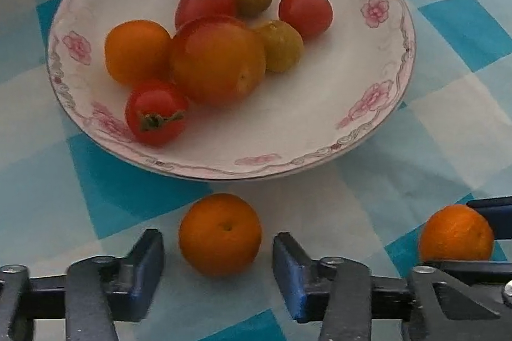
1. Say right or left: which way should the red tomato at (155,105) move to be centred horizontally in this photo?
right
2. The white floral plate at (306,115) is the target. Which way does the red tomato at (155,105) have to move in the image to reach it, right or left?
right
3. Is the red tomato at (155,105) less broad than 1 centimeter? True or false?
false
